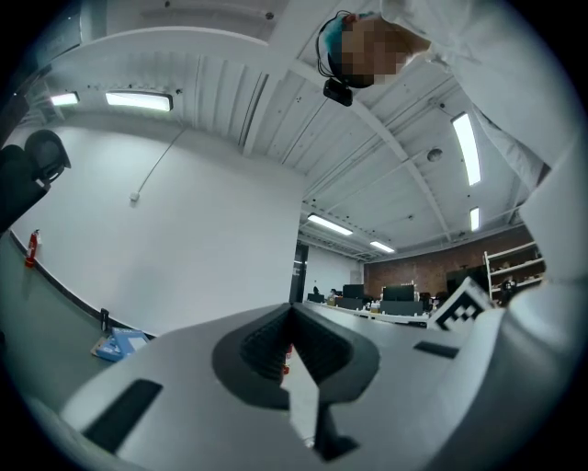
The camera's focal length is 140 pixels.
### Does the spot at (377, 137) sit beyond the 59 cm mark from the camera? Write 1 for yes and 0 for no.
1

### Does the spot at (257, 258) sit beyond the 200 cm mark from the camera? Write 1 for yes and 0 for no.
0

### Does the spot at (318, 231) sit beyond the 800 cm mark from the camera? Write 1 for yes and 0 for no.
0

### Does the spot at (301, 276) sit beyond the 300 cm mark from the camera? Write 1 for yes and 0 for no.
1

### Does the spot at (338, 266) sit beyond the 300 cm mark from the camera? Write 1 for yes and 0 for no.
1

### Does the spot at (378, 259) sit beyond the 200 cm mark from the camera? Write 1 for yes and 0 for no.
1

